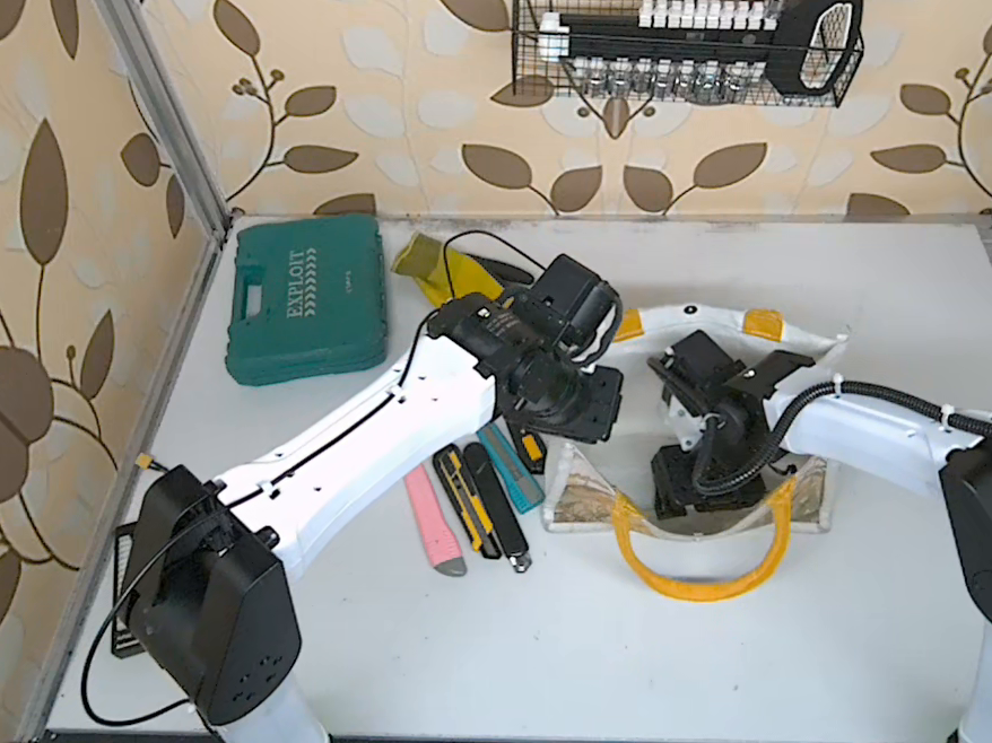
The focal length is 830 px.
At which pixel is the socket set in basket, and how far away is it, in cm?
(798, 40), 84.5 cm
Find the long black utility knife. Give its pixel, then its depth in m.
(512, 542), 0.906 m
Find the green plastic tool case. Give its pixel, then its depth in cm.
(306, 294), 108.1 cm
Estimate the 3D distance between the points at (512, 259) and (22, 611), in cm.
69.1
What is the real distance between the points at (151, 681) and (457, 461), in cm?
37.6
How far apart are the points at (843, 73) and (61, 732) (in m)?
1.031
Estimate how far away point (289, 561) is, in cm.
45.3
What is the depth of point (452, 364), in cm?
55.3
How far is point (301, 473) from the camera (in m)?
0.478
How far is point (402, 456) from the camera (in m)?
0.516
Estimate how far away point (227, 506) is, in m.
0.456
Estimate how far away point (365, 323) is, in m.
1.055
